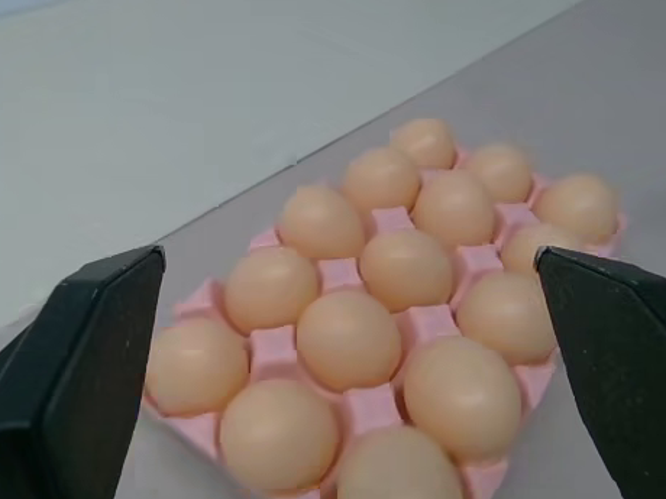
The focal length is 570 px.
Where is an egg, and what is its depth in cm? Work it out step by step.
Pixel: (278, 430)
Edge pixels: (219, 436), (339, 436)
Apparent span = 339 - 219 = 120 px
True span: about 4.0 cm
Depth = focal length * true span / apparent span = 570 * 4.0 / 120 = 19.0 cm
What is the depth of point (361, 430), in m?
0.190
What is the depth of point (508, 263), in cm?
24.3
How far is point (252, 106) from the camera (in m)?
0.422
